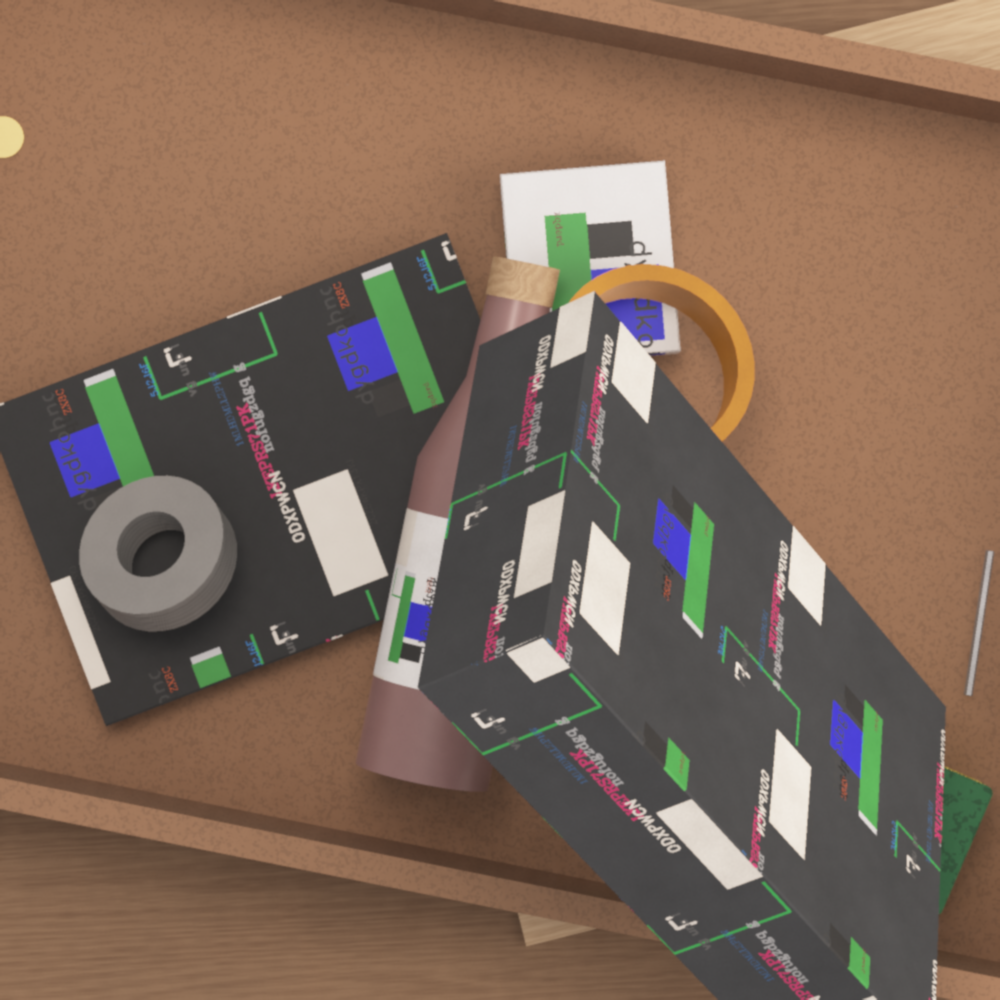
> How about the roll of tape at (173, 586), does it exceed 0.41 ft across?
no
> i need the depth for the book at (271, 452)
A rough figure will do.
The camera is 5 ft from the book at (271, 452).
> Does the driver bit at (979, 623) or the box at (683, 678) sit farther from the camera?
It's the driver bit.
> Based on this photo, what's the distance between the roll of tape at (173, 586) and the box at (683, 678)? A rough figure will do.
It comes to 1 ft.
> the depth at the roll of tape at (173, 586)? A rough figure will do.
Depth: 5 ft.
